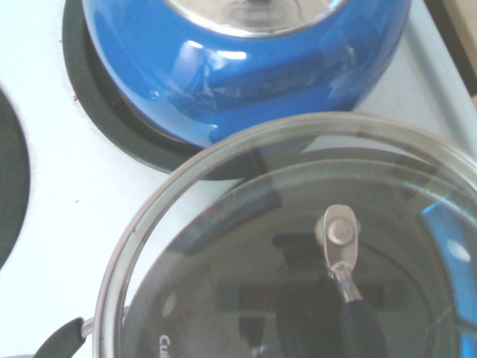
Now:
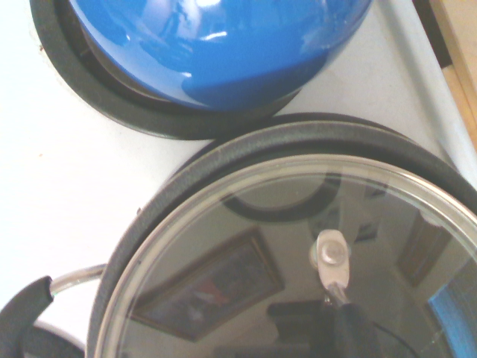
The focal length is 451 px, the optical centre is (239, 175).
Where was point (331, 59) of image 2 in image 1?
[358, 101]
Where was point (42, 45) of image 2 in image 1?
[76, 96]
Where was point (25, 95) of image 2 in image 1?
[61, 144]
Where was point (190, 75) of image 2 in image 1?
[216, 126]
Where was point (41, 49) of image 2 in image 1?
[75, 100]
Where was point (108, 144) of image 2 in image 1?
[140, 188]
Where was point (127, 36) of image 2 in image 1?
[156, 93]
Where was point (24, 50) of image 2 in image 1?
[60, 101]
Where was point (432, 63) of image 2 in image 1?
[463, 92]
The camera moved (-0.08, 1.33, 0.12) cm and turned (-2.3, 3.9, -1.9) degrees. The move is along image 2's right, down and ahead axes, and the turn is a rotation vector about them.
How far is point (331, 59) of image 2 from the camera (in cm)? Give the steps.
In image 1: (358, 101)
Lens distortion: small
With the camera's turn undone = (358, 101) rotated by (2.3, -3.9, 1.9) degrees = (329, 87)
Shift in y = 87 - 59 = 28 px
Pixels from centre = 87 - 175 = -88 px
Depth = (focal length × move down - pixels from centre × move ahead) / shift = (451 × 1.33 - (-88) × 0.12) / 28 = (599.83 - (-10.56)) / 28 = 610.39 / 28 = 21.8 cm
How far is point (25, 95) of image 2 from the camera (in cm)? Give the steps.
In image 1: (61, 144)
Lens distortion: small
With the camera's turn undone = (61, 144) rotated by (2.3, -3.9, 1.9) degrees = (25, 118)
Shift in y = 118 - 95 = 23 px
Pixels from centre = 118 - 175 = -57 px
Depth = (focal length × move down - pixels from centre × move ahead) / shift = (451 × 1.33 - (-57) × 0.12) / 23 = (599.83 - (-6.84)) / 23 = 606.67 / 23 = 26.4 cm
